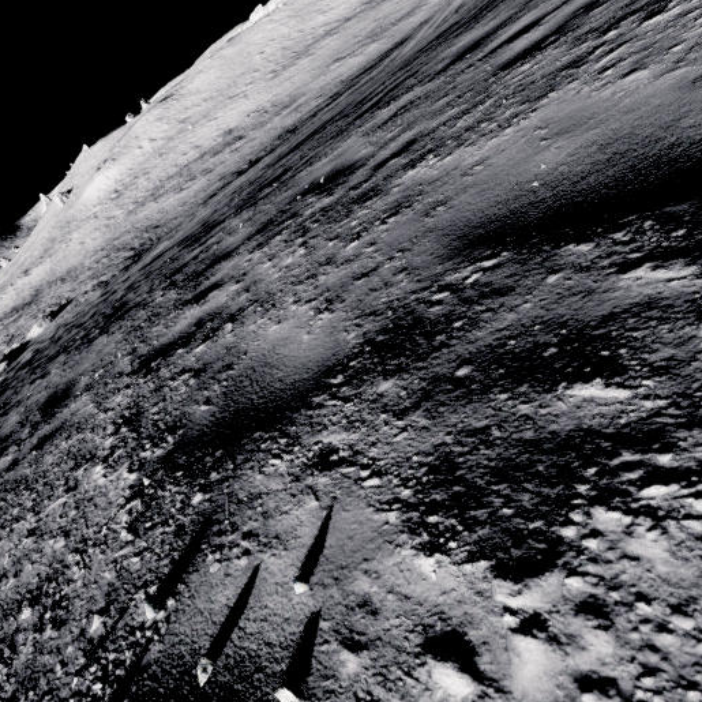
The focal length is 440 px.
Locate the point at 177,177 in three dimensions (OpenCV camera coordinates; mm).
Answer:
(-18590, -18358, 47465)

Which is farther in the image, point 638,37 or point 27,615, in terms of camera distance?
point 638,37

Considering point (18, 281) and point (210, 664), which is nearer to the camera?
point (210, 664)

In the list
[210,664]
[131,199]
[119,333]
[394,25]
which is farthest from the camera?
[131,199]

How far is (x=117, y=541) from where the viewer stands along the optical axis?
1.77m

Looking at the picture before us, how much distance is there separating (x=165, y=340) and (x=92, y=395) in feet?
3.11

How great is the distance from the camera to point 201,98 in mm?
64760

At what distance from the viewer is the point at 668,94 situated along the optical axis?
187 centimetres

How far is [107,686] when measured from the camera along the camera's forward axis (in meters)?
1.19

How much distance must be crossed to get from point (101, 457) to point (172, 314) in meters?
2.37

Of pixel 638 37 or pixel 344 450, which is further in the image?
pixel 638 37

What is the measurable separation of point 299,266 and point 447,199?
1.20 meters

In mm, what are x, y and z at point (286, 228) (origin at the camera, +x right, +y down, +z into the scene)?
(-658, -1231, 4499)

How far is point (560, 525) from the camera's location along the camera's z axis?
0.83 meters

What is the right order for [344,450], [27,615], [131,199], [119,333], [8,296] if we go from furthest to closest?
1. [8,296]
2. [131,199]
3. [119,333]
4. [27,615]
5. [344,450]

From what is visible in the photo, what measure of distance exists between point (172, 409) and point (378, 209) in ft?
6.26

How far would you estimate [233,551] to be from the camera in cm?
131

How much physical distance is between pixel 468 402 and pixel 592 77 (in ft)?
7.63

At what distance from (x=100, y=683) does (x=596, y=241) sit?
203 centimetres

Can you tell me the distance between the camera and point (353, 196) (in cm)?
380

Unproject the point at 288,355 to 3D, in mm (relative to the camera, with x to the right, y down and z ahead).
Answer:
(-315, 27, 2170)

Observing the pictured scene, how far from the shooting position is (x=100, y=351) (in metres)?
5.90

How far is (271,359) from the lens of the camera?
2.25 meters
